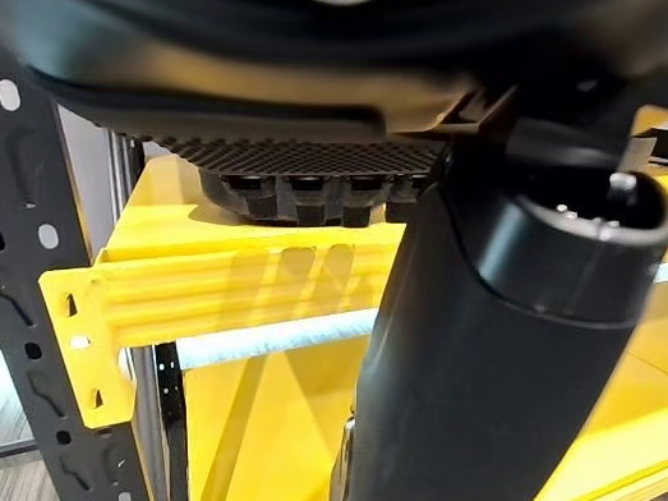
1. How much more depth does point (45, 202) have than point (553, 235)?
approx. 14.0 cm
2. How much more depth does point (5, 214) have than point (452, 317)?
approx. 12.7 cm
3. Checking: how far is point (553, 235) from point (45, 202)?
approx. 22.4 cm
